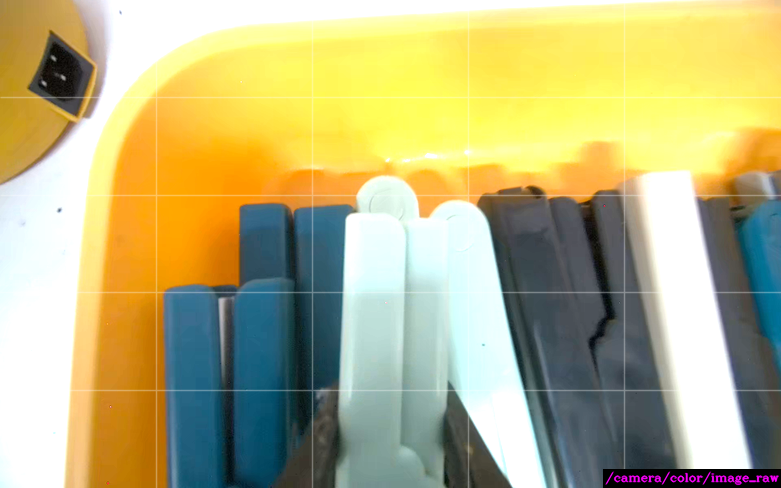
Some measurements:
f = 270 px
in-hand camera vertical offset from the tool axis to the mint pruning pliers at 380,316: up 0.04 m
